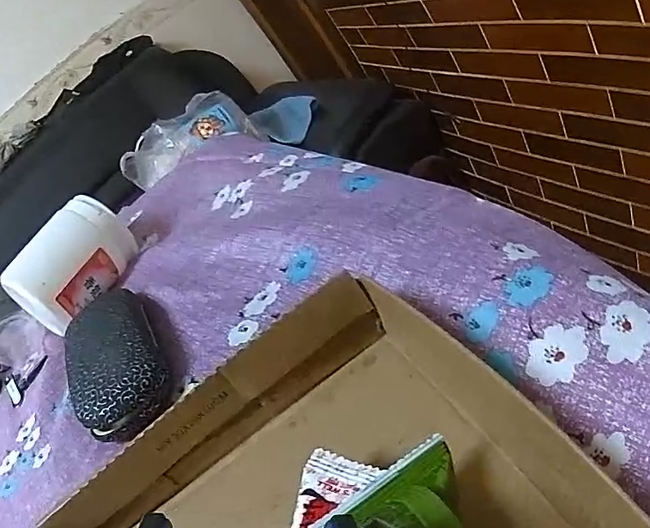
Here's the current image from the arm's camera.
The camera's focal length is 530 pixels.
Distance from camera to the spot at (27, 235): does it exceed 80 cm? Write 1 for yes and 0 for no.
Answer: 1
